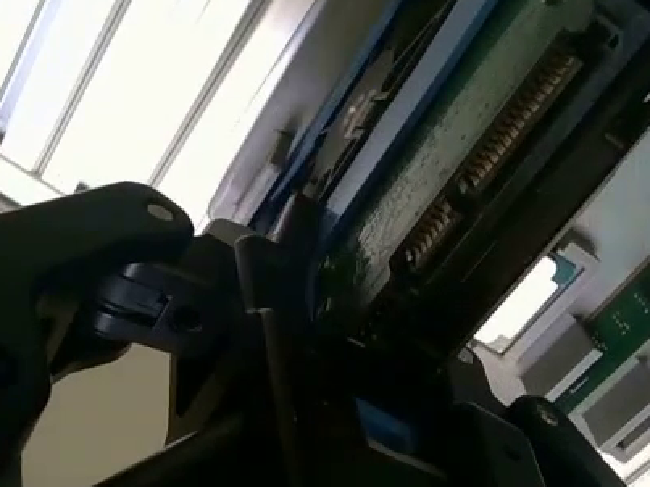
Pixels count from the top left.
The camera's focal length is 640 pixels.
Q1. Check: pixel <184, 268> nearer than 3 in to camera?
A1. No

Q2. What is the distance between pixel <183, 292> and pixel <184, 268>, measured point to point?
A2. 0.2 in

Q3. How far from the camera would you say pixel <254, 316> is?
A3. 3.8 in

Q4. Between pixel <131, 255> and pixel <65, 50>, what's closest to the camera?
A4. Pixel <131, 255>

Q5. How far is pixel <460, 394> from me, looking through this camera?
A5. 4.1 in

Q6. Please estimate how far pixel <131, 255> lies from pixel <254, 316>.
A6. 0.8 in

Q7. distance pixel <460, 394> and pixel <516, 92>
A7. 1.9 in

